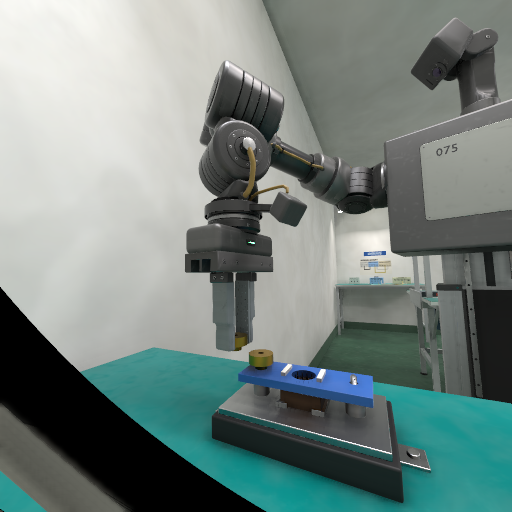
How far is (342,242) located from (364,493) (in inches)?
172.83

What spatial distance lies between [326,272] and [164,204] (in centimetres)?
288.9

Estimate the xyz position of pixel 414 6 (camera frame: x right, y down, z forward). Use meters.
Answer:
(1.112, -1.750, 1.660)

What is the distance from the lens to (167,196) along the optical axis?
0.74m

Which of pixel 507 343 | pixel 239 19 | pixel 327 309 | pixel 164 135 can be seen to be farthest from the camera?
pixel 327 309

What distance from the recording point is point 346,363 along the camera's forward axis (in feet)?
8.22

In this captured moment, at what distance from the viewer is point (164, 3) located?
780mm

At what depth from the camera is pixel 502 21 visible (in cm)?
177.1

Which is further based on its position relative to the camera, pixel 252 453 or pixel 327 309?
pixel 327 309

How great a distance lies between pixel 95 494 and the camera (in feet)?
0.05

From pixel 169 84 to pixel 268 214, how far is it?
0.86 metres

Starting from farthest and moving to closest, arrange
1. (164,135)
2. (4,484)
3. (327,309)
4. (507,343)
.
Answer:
(327,309)
(164,135)
(507,343)
(4,484)

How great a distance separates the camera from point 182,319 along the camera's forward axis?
77.3cm

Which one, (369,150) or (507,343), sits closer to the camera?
(507,343)

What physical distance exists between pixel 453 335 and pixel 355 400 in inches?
23.43

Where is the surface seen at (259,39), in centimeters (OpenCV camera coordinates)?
(2.3, -139.3, 152.2)

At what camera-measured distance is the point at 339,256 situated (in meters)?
4.29

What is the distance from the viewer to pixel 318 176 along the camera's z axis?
22.57 inches

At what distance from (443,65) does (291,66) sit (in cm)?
205.5

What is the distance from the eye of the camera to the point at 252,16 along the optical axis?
1440 mm

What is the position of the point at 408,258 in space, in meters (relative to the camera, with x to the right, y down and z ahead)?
(2.461, 0.040, 3.819)

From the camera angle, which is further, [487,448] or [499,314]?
[499,314]

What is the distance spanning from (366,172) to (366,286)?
10.842ft
